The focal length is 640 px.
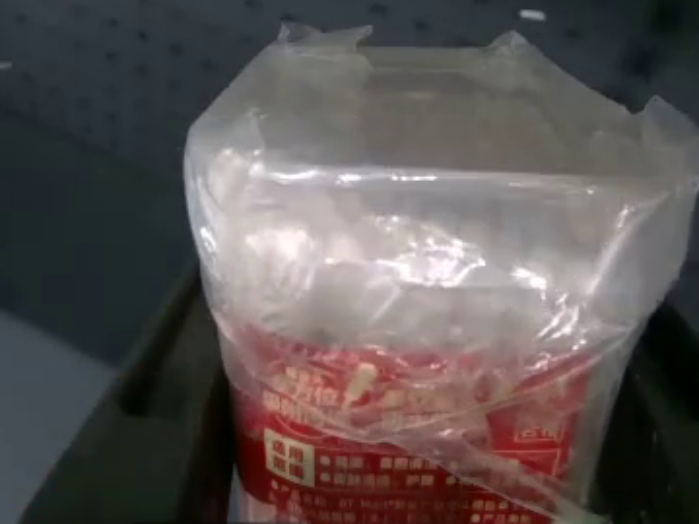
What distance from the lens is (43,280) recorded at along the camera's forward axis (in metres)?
0.39

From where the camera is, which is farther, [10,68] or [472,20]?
[10,68]

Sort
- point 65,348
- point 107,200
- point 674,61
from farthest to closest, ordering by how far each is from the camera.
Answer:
point 107,200 → point 65,348 → point 674,61

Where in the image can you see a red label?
(432, 367)

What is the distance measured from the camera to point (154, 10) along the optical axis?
15.69 inches

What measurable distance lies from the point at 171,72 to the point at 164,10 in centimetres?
4.0

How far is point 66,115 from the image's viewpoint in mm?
485

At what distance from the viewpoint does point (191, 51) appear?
40.5cm

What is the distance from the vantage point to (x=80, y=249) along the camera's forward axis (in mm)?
407

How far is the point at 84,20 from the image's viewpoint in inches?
16.78

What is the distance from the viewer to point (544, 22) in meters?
0.31

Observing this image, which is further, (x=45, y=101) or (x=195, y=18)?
(x=45, y=101)

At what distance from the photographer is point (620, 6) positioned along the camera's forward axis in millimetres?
289

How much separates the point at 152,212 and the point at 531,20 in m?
0.27

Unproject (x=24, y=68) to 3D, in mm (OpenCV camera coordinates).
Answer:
(-242, -145, 474)

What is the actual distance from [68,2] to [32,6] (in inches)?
1.42

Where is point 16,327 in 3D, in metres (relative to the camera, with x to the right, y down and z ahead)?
(-0.187, 0.037, 0.361)

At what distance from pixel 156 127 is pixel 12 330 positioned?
0.17 m
